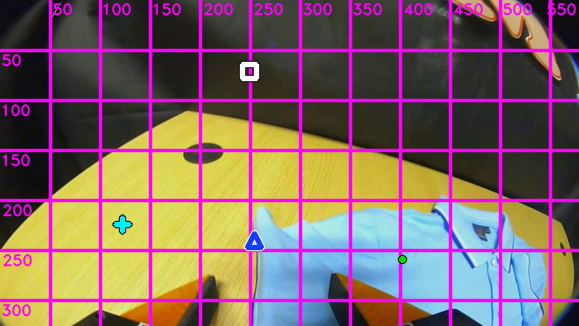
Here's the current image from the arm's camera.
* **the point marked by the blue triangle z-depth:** 16.8 centimetres
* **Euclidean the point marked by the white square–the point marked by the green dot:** 31.4 centimetres
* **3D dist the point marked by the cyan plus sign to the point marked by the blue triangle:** 11.8 centimetres
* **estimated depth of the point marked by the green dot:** 16.1 centimetres
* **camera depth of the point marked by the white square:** 29.0 centimetres
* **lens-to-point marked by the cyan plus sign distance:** 14.7 centimetres
